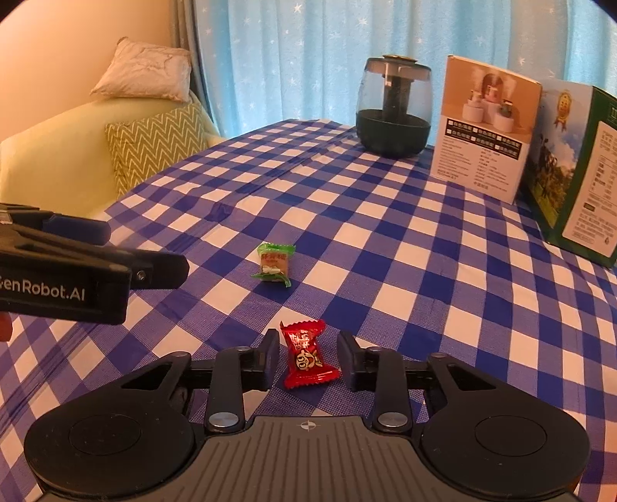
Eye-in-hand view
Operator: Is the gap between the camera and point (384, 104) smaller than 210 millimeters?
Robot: No.
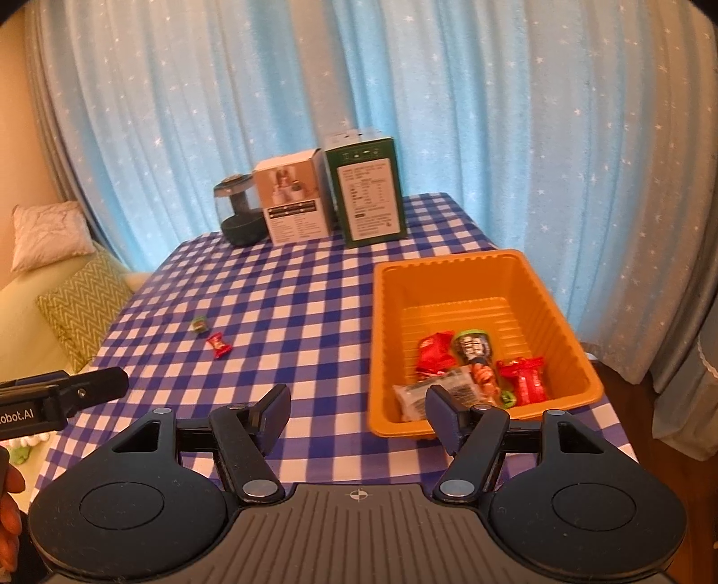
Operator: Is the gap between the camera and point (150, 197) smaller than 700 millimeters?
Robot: No.
